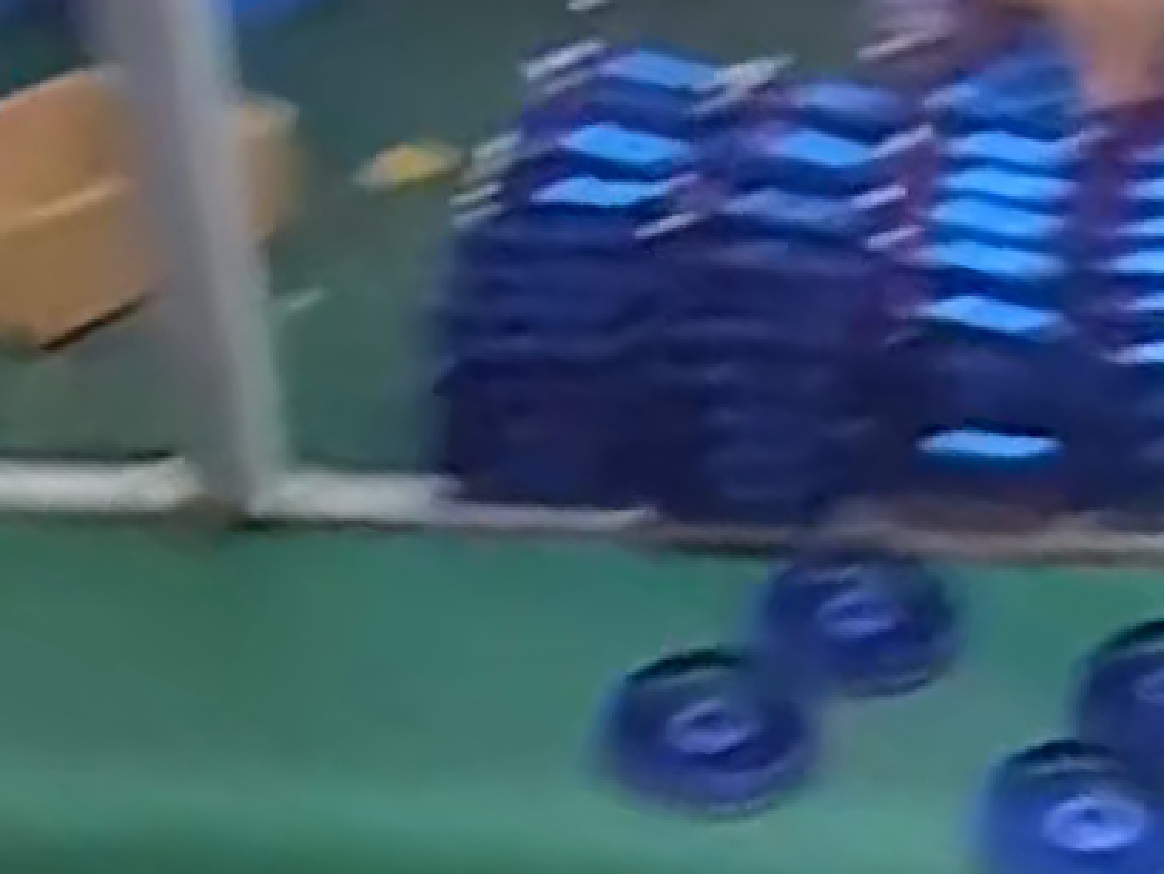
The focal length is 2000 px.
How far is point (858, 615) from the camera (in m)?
0.863
